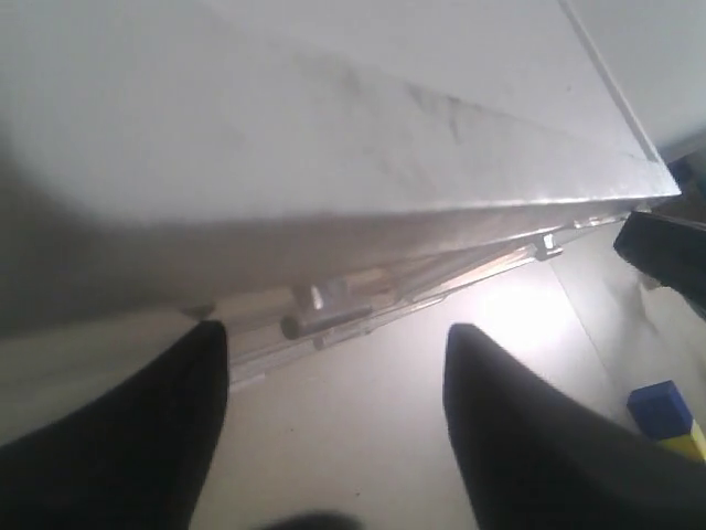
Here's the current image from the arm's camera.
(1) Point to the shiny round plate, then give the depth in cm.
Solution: The camera can't see the shiny round plate from here.
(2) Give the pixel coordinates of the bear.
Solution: This photo doesn't show any bear.
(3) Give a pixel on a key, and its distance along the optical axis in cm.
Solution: I don't see a key.
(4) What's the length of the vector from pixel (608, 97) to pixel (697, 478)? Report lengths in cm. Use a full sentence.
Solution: Measured in 3D, the distance from pixel (608, 97) to pixel (697, 478) is 29.0 centimeters.
